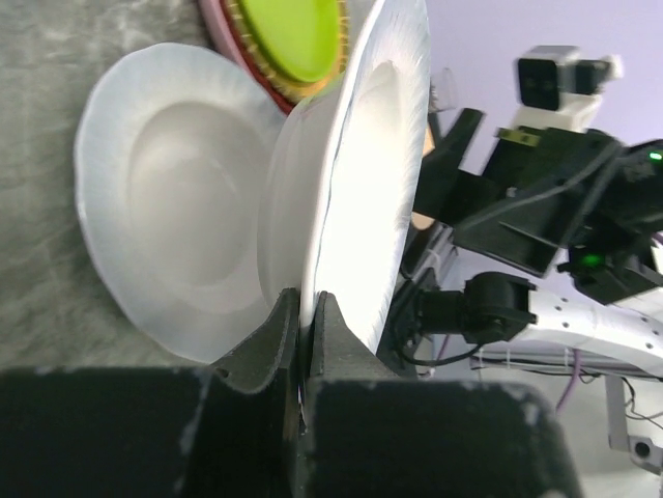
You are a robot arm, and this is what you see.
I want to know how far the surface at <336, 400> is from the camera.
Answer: Approx. 3.2cm
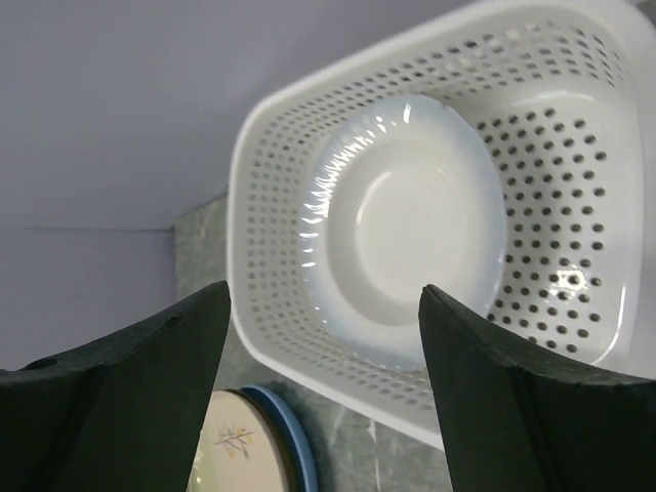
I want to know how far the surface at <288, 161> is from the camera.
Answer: Approx. 42.6cm
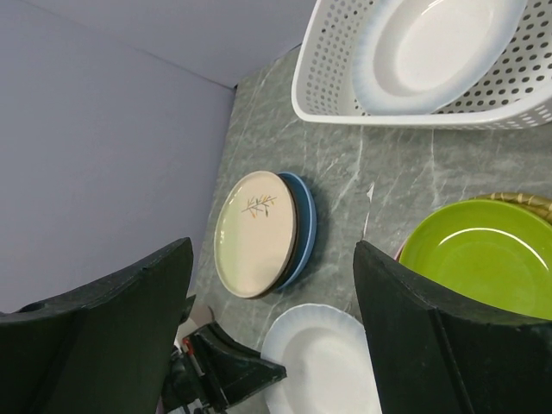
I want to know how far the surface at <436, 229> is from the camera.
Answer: Approx. 32.2cm
